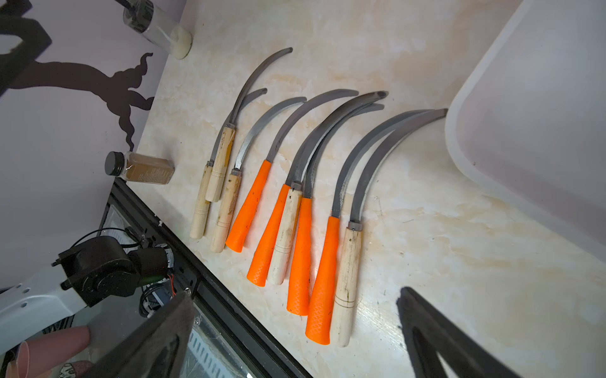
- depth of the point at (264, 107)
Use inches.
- 14.6 inches
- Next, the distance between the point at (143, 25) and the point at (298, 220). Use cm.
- 45.0 centimeters
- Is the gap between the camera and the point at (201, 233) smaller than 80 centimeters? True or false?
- true
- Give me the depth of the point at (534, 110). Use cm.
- 20.6 centimeters
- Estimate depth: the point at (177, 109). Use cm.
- 49.3 centimeters
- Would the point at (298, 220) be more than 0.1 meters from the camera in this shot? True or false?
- true
